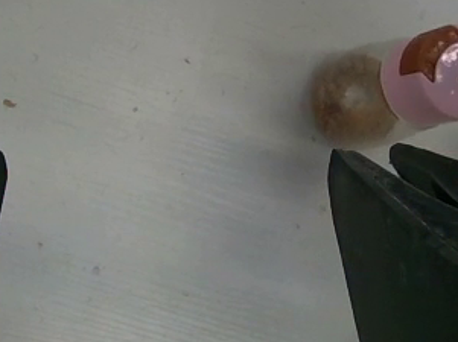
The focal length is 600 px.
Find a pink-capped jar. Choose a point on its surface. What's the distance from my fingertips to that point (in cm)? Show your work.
Where the fingertips would meet: pixel (163, 163), depth: about 14.9 cm
Pink-capped jar: pixel (428, 66), depth: about 27.9 cm
Ahead = object depth - fingertip depth = 27.9 - 14.9 = 13.0 cm
Right of the fingertips: about 12.0 cm
Down from the fingertips: about -3.1 cm
Total distance = sqrt(ahead^2 + right^2 + down^2) = sqrt(13.0^2 + 12.0^2 + (-3.1)^2) = 18.0 cm
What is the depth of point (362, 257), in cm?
12.3
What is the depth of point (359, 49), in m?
0.392
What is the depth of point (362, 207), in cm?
12.3
